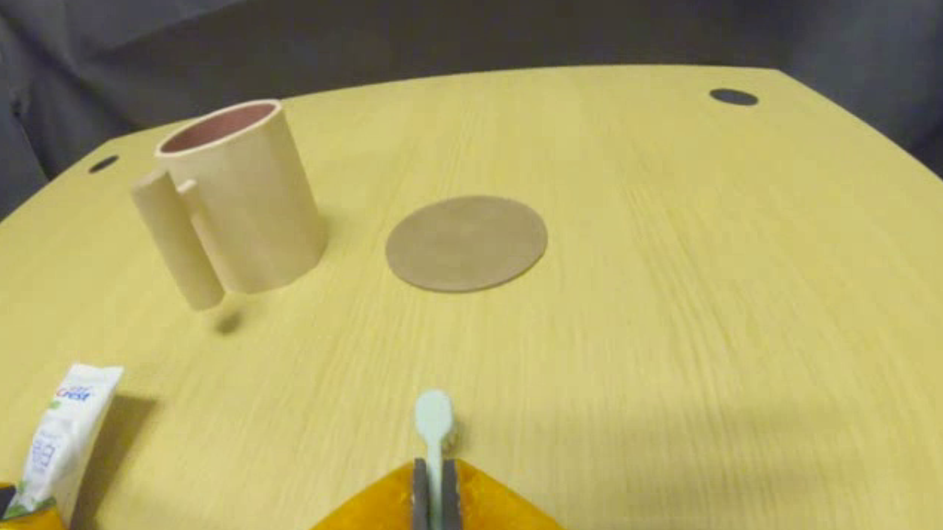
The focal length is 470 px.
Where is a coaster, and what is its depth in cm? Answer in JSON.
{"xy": [467, 242], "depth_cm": 26.4}
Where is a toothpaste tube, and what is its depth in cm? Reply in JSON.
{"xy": [69, 429], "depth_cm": 14.0}
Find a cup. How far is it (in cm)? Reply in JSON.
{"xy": [236, 196], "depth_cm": 20.7}
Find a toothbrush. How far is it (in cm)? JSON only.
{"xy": [432, 419], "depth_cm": 14.9}
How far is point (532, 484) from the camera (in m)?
0.140
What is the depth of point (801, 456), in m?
0.120
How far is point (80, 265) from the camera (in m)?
0.322
